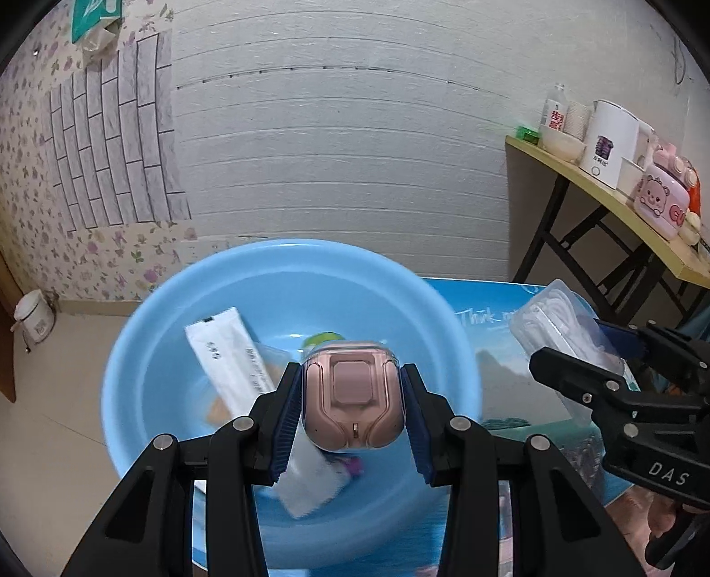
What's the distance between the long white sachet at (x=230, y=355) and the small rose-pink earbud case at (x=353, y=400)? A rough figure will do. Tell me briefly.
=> Looks like 15 centimetres.
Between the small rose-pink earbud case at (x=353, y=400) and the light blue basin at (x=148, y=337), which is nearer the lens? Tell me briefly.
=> the small rose-pink earbud case
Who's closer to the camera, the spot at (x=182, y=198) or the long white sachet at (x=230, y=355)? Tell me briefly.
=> the long white sachet at (x=230, y=355)
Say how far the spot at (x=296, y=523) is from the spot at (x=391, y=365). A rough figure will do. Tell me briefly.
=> ~11 centimetres
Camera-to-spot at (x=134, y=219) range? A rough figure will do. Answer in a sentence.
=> It's 69 centimetres away.
